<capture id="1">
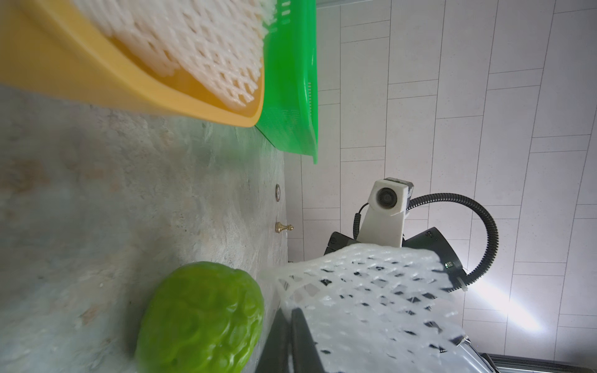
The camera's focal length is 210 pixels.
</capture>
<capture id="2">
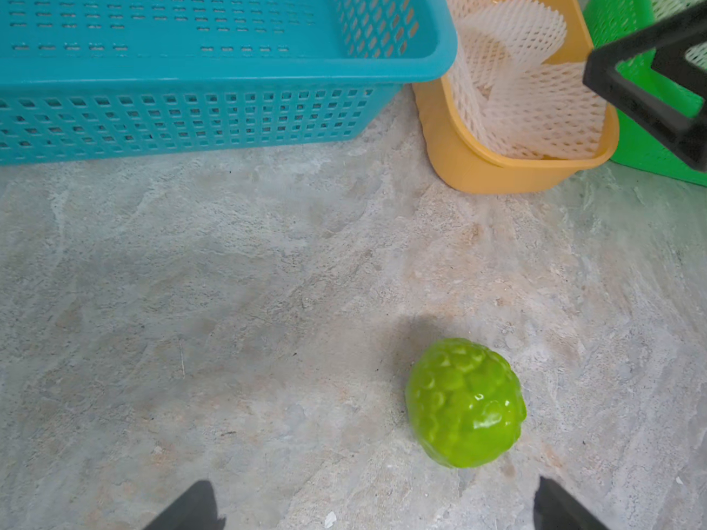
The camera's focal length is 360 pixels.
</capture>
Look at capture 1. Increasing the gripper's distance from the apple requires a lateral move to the right.
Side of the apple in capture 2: right.
